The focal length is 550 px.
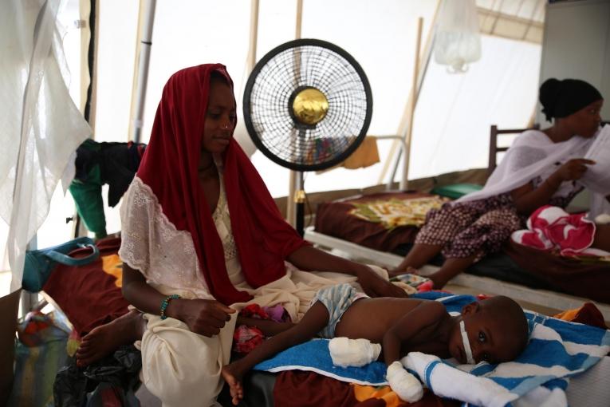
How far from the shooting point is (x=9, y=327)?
7.06ft

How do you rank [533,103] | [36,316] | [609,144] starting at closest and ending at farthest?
[36,316] < [609,144] < [533,103]

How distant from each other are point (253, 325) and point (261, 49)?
2.98m

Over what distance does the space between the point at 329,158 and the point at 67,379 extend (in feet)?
5.13

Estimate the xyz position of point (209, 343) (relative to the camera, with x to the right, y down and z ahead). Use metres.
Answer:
(-0.30, 0.43, 1.70)

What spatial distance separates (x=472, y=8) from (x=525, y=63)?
2694 mm

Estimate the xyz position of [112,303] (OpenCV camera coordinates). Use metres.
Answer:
(-0.81, 0.42, 2.30)

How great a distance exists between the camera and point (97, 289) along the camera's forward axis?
7.98 feet

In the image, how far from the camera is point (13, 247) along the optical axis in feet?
6.93

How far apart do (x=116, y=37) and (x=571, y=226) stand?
2868mm

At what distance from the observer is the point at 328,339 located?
1.78 meters

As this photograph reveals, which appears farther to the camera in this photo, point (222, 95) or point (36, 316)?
point (36, 316)

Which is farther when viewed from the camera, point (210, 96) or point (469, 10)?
point (469, 10)

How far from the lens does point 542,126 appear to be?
6270mm

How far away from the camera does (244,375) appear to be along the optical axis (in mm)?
1676

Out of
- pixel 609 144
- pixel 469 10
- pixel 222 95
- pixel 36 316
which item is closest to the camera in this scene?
pixel 222 95

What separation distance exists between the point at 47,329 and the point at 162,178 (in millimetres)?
1089

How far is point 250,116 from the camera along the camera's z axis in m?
2.66

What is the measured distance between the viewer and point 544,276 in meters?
2.86

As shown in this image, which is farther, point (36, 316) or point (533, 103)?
point (533, 103)

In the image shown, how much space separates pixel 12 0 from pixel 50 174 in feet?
2.20

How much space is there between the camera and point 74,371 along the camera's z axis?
1890 millimetres

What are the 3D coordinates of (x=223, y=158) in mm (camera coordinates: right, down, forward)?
(-304, -168, 2037)
